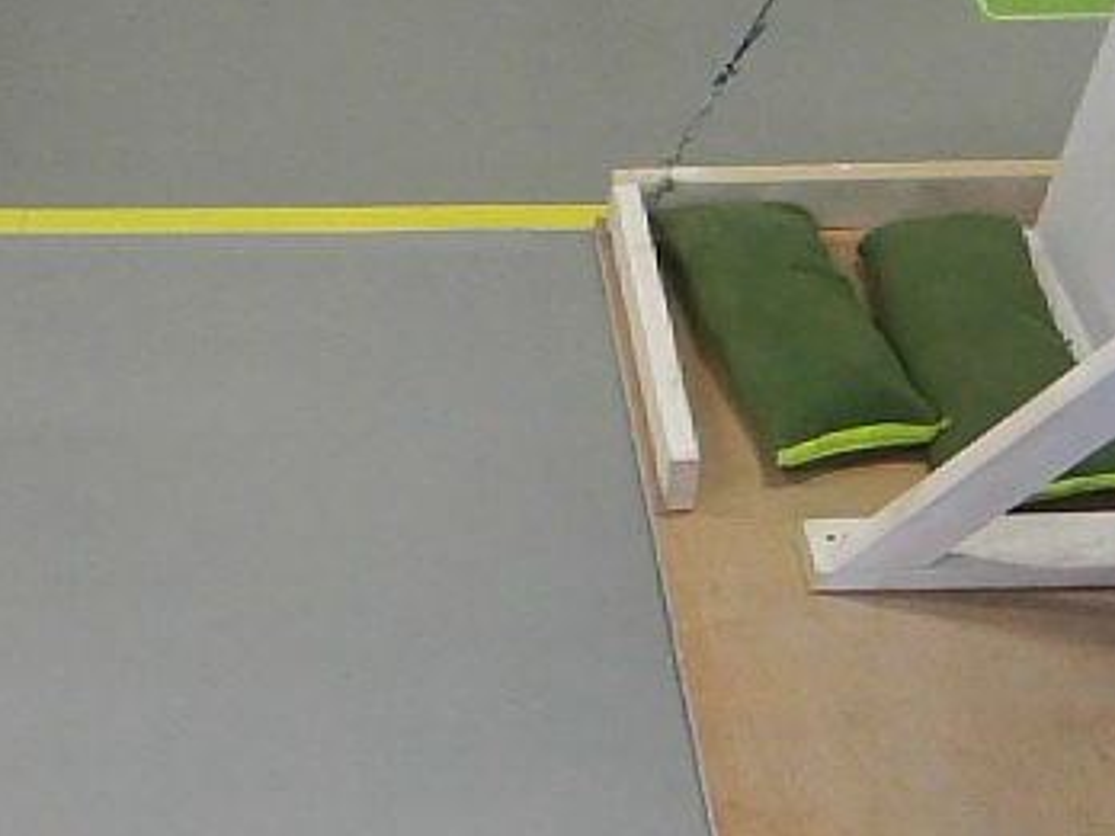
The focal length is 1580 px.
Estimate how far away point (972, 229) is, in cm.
200.7
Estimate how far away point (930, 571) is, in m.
1.662
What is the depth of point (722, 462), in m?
1.798
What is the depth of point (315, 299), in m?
2.022
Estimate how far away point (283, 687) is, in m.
1.631
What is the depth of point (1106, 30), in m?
1.816
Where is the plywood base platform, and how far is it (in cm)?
(956, 834), 149.2 cm
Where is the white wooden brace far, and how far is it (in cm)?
(975, 542), 166.6 cm
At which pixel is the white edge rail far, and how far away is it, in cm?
(1010, 187), 205.1 cm
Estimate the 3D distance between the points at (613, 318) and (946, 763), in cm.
72.0
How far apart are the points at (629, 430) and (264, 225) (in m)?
0.621
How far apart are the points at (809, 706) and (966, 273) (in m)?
0.667
